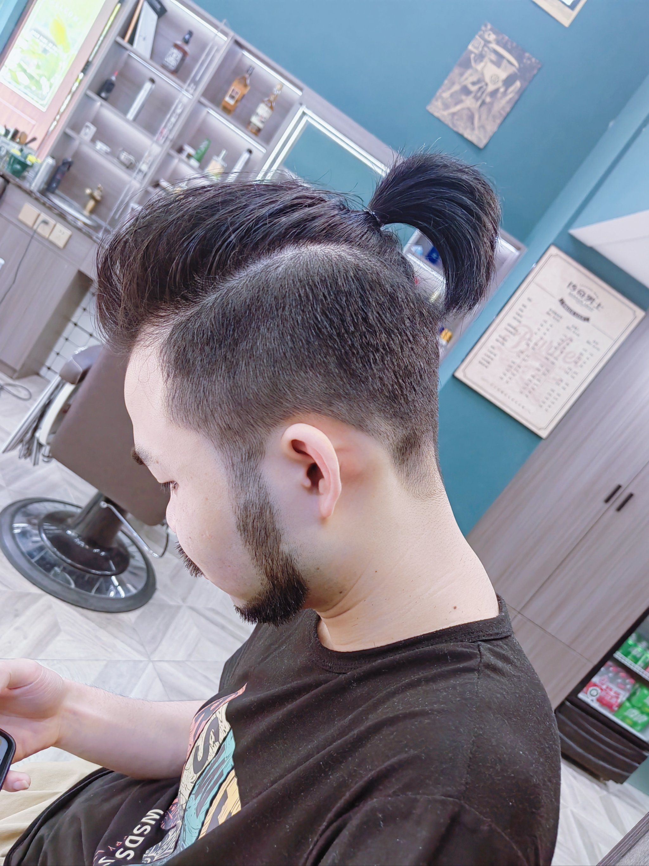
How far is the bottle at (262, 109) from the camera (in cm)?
352.8
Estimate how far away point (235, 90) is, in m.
3.506
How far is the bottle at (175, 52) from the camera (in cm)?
352.5
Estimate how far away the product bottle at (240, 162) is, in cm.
359.4
